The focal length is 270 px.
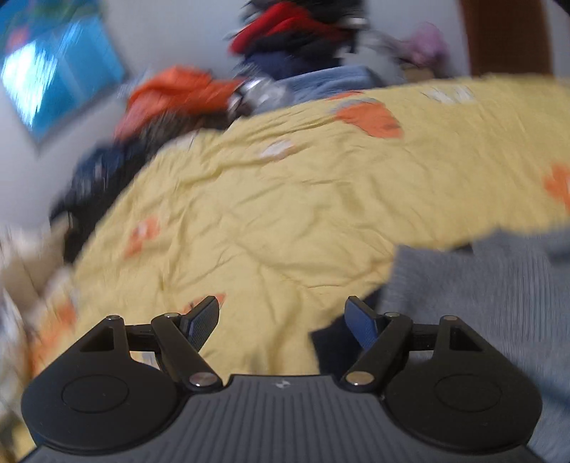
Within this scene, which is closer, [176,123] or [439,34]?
[176,123]

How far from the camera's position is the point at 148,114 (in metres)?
0.668

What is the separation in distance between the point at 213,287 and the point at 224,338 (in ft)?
0.184

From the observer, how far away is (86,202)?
532 mm

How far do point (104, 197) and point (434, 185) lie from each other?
588 millimetres

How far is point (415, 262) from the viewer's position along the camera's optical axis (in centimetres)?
17.8

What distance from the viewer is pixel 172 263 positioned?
280 mm

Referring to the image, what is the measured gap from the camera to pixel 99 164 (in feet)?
2.116

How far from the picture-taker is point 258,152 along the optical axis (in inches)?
15.34

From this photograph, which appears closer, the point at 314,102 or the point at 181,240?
the point at 181,240

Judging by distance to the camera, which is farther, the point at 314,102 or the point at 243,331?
the point at 314,102

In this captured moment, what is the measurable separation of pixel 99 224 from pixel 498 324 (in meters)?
0.587

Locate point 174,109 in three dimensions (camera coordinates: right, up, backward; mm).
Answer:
(-301, 357, -643)

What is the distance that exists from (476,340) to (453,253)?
0.123 meters

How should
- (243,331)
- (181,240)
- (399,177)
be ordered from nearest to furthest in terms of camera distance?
(243,331), (399,177), (181,240)

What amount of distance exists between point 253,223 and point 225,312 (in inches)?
4.10

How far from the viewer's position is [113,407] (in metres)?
0.041

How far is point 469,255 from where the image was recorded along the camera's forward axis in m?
0.158

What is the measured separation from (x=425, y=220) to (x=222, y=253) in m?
0.197

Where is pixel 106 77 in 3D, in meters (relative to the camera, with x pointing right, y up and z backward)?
(-1.495, 1.358, -1.601)

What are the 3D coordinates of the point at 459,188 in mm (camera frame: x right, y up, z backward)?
(178, 48, -220)

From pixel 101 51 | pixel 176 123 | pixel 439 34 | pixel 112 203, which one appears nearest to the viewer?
pixel 112 203

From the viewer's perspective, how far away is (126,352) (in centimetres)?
6.5
